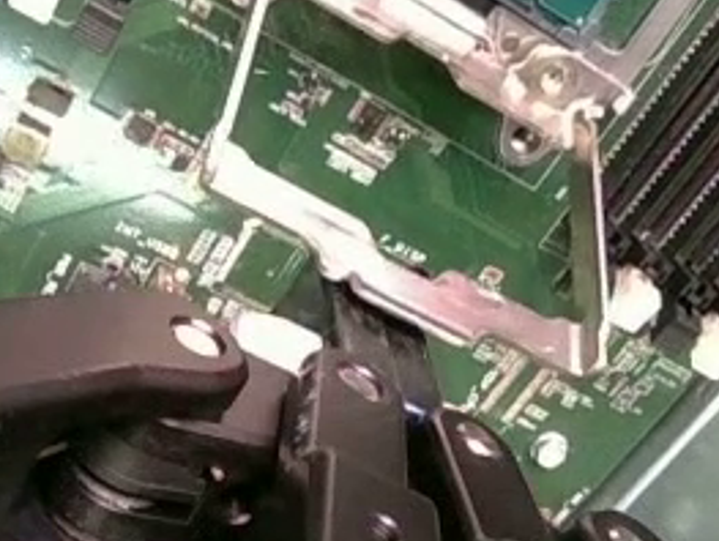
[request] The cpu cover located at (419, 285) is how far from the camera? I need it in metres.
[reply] approx. 0.176 metres
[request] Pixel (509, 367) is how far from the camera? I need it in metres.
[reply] approx. 0.221 metres
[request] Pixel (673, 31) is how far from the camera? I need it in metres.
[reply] approx. 0.193 metres
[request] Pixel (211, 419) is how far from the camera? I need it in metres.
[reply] approx. 0.114 metres
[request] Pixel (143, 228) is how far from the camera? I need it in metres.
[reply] approx. 0.200 metres
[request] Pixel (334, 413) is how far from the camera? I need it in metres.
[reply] approx. 0.118 metres
